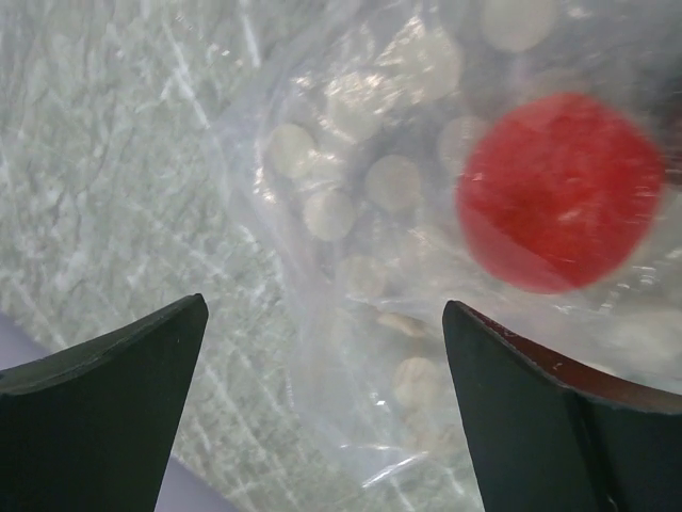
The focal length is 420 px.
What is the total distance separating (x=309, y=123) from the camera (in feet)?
0.727

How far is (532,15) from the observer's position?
0.178 meters

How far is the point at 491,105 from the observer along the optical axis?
19.6 centimetres

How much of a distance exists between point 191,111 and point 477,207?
0.168 m

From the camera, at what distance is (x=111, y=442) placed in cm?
9.1

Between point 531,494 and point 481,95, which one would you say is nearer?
point 531,494

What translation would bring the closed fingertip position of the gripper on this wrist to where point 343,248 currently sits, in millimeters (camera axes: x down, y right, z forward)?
(-24, 8, 96)

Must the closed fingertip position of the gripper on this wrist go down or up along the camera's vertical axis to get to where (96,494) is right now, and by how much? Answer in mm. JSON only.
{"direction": "down", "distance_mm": 32}

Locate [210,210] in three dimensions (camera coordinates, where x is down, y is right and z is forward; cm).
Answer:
(-3.0, -8.0, 25.9)

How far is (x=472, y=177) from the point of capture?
0.173 meters

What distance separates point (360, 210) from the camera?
23.3cm

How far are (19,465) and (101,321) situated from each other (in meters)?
0.292

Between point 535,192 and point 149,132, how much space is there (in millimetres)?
215

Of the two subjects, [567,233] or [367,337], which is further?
[367,337]

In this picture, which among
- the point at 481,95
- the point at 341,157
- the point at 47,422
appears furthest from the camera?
the point at 341,157

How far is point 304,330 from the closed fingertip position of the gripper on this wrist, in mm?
131

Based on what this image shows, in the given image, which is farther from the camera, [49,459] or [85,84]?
[85,84]

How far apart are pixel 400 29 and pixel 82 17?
0.179 m

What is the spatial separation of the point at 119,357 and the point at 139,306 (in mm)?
237

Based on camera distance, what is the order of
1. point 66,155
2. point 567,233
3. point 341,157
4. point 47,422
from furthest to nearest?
point 66,155
point 341,157
point 567,233
point 47,422

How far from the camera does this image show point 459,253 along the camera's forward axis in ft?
0.748

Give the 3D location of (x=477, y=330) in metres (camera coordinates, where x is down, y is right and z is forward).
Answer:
(0.020, 0.038, 0.116)

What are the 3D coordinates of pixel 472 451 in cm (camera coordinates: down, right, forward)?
(5.5, 3.8, 11.9)

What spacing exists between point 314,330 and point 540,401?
204mm

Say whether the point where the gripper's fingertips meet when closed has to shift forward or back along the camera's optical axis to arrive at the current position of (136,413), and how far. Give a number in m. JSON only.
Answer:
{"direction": "back", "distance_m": 0.048}

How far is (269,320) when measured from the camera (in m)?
0.280

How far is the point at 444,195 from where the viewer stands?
0.218 metres
